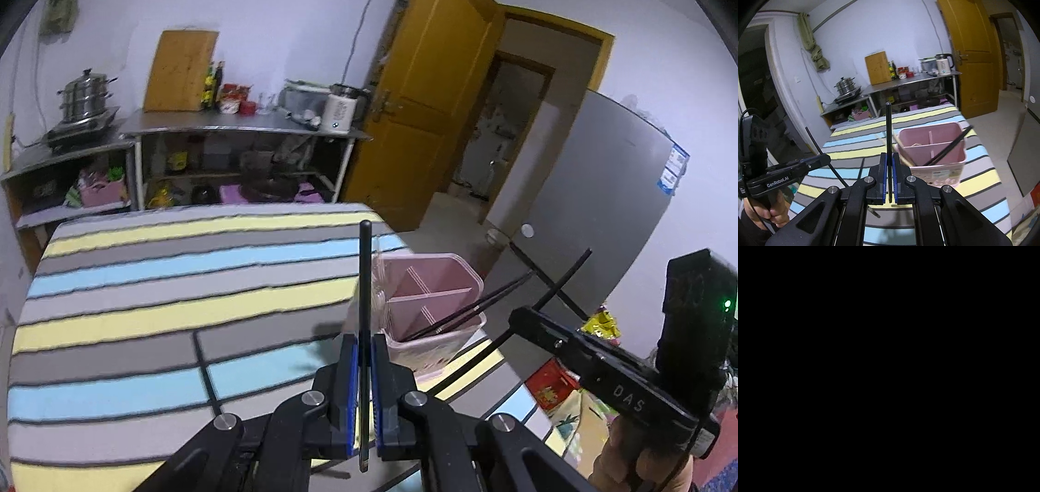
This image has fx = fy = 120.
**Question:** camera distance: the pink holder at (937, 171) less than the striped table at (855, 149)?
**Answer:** Yes.

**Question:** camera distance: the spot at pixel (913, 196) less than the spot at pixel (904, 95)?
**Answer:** Yes.

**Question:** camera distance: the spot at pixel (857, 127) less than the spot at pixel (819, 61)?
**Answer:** Yes.

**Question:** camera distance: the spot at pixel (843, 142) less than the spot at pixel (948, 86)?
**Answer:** Yes.

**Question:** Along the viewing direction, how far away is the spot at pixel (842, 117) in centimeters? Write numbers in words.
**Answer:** One hundred fifty-five centimetres.

